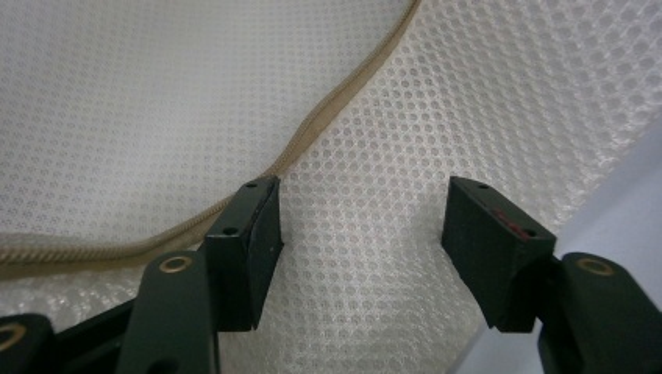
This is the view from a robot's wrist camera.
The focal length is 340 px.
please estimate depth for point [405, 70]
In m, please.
Maybe 0.115 meters.

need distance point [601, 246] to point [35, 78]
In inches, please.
8.4 inches or so.

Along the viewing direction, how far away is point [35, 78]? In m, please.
0.130 meters.

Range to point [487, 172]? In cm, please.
Maybe 9.9 centimeters.

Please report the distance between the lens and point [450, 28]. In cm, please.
Maybe 12.9 centimeters.

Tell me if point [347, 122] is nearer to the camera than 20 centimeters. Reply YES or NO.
YES

